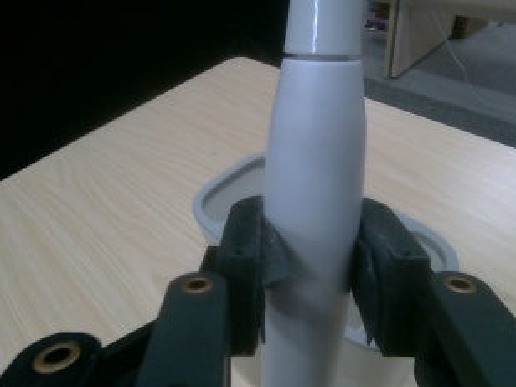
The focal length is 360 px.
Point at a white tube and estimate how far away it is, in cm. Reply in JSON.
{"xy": [315, 139], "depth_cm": 8.0}
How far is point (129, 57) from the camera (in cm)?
65.8
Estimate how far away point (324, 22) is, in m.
0.075
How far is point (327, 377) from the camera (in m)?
0.113
